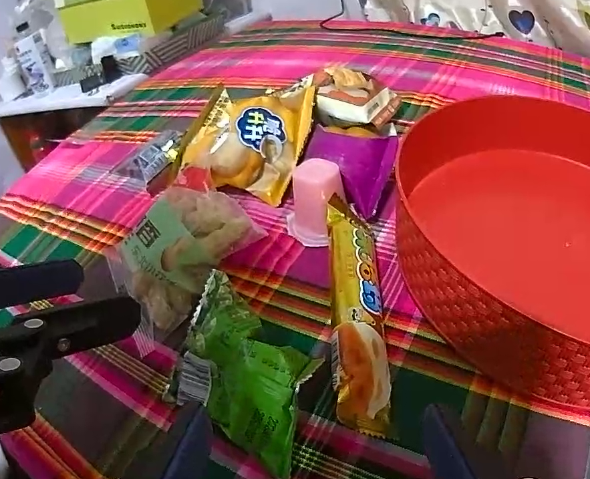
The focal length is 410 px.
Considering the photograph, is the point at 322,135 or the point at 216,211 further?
the point at 322,135

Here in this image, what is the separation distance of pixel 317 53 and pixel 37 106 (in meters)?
0.622

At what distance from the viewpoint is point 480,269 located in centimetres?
20.5

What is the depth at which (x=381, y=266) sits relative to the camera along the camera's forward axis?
228 millimetres

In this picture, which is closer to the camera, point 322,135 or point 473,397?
point 473,397

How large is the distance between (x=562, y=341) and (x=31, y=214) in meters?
0.436

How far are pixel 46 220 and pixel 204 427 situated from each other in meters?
0.328

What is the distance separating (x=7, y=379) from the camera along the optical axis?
84 millimetres

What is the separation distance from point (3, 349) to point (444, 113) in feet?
0.870

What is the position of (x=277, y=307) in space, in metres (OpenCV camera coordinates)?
(-0.009, 0.036, 0.218)

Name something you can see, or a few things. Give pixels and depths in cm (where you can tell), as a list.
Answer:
- yellow chip bag (256, 146): 27.9 cm
- green pea pack (248, 380): 15.0 cm
- clear peanut bag (182, 246)
- pink jelly cup (312, 199): 23.6 cm
- long yellow bar (359, 313): 17.5 cm
- empty red round basket (570, 260): 20.1 cm

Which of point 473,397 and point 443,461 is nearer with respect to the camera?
point 443,461

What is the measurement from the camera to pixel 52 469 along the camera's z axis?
0.497 ft

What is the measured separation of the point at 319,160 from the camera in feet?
0.796

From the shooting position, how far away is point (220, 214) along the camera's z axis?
0.208 metres

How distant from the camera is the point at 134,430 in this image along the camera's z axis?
175 millimetres

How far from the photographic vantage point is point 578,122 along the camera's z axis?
24.5cm

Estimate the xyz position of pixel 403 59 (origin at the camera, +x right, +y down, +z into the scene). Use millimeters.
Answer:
(135, -236, 481)
